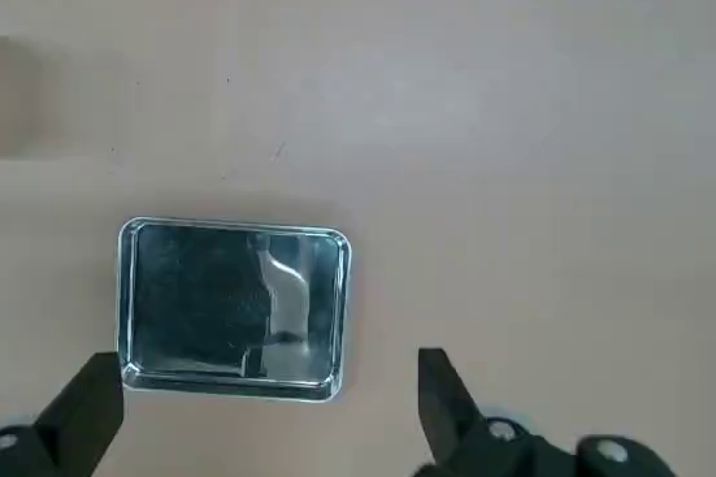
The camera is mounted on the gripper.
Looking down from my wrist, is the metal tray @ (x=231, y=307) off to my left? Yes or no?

Yes.

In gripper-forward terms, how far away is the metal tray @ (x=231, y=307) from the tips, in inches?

16 inches.

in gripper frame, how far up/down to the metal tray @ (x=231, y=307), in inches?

Down 6 inches.

